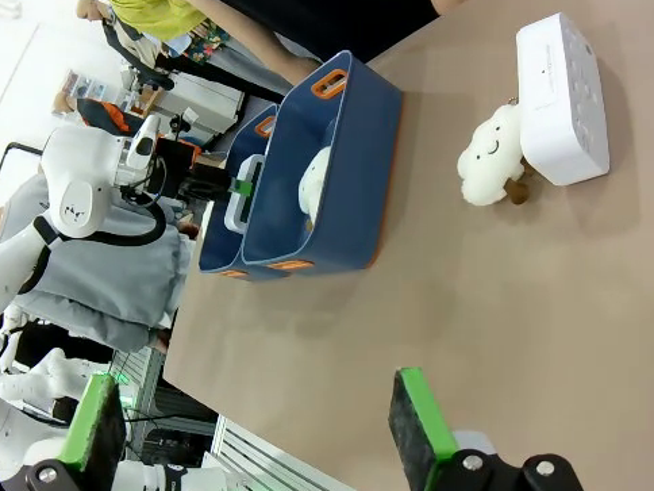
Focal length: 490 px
[request] pixel column 364, row 102 vs pixel column 141, row 456, which is further away
A. pixel column 364, row 102 B. pixel column 141, row 456
[reply] B
[request] I want to know how far pixel column 43, row 49 is from the camera.
A. 1646.3 centimetres B. 395.1 centimetres C. 806.5 centimetres
[reply] B
[request] Quick one: depth of pixel column 411, row 112?
A. 60.7 centimetres B. 34.9 centimetres
[reply] A
[request] Distance from camera to pixel column 227, row 107: does it exceed 1000 centimetres?
A. No B. Yes
[reply] A
[request] Can you tell how far pixel column 427, row 181 is from the camera?
A. 110.7 centimetres B. 54.2 centimetres C. 26.5 centimetres D. 13.0 centimetres
[reply] B
[request] From this vantage point, how far off is pixel column 534, row 87?
A. 34.3 centimetres B. 10.1 centimetres C. 18.6 centimetres D. 63.3 centimetres
[reply] A
[request] Pixel column 364, row 102 and pixel column 411, row 112: distance?
A. 3.8 centimetres B. 6.7 centimetres C. 2.2 centimetres D. 1.2 centimetres
[reply] B
[request] How far is pixel column 141, row 456 to pixel column 43, row 49?
A. 98.4 centimetres B. 196.7 centimetres C. 392.8 centimetres
[reply] C
